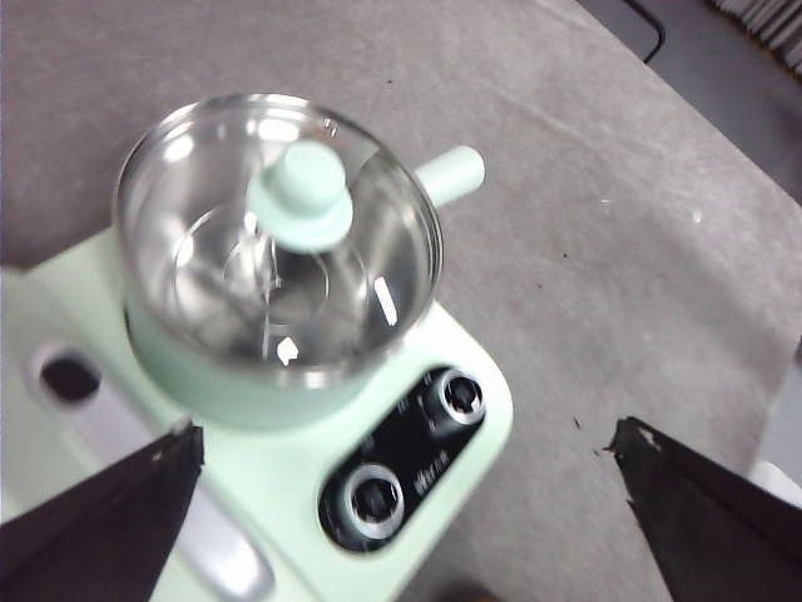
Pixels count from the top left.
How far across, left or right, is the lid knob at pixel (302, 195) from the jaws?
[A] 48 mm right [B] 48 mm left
[B]

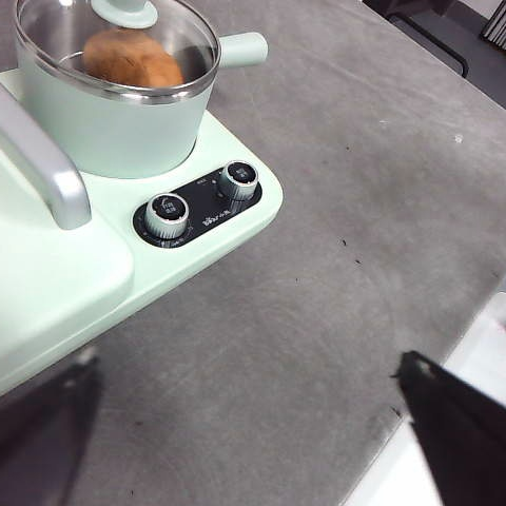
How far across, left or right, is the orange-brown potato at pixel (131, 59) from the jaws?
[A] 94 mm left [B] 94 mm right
[A]

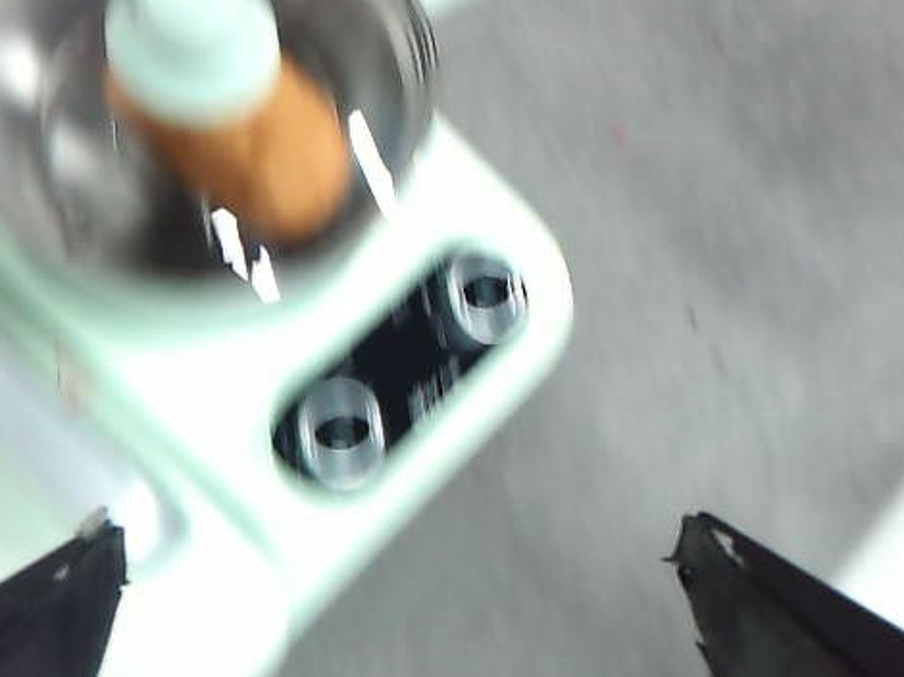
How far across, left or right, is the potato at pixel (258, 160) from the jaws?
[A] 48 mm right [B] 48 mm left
[B]

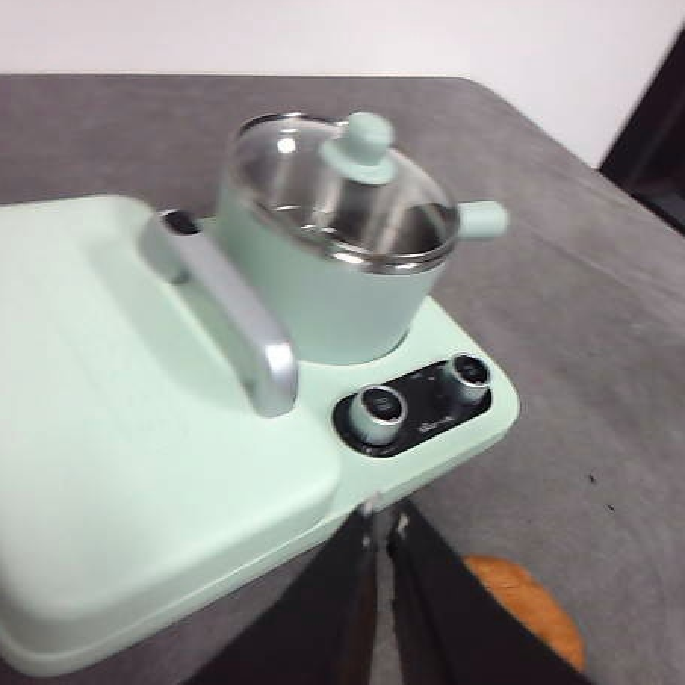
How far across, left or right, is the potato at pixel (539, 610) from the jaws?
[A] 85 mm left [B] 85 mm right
[B]

